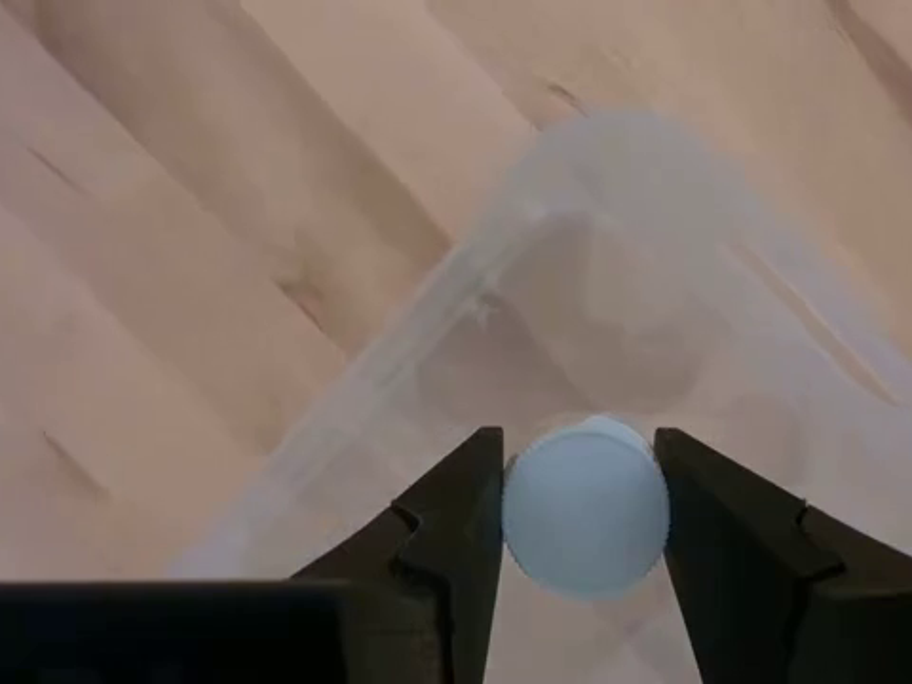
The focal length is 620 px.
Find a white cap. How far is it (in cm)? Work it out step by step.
Pixel: (586, 512)
Opposite edges: (586, 418), (586, 599)
Span in the image = 599 - 418 = 181 px
Physical span ≈ 2.9 cm
Depth = focal length * physical span / span in the image = 620 * 2.9 / 181 = 9.9 cm
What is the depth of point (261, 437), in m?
0.201
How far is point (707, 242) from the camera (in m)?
0.192
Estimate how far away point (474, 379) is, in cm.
19.9
